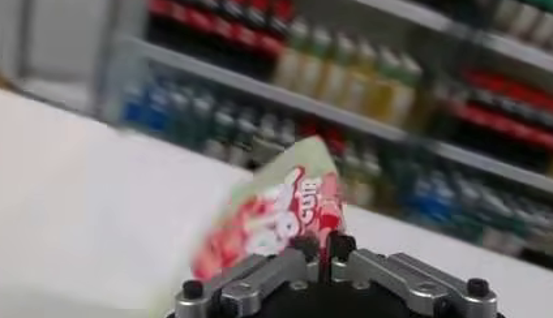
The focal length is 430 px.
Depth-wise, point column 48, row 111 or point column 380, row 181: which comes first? point column 48, row 111
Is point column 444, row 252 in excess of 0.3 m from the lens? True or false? True.
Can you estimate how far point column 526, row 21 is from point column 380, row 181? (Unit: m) 0.66
